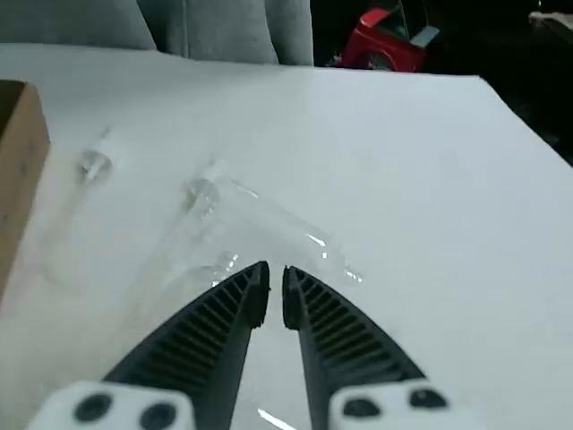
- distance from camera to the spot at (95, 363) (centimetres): 21.0
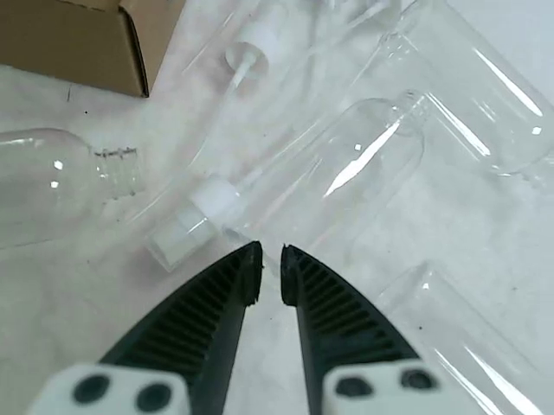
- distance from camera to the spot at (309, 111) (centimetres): 20.9
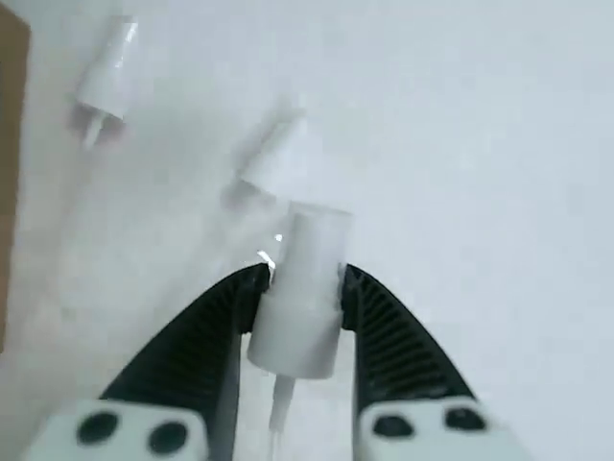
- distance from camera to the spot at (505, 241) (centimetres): 22.4
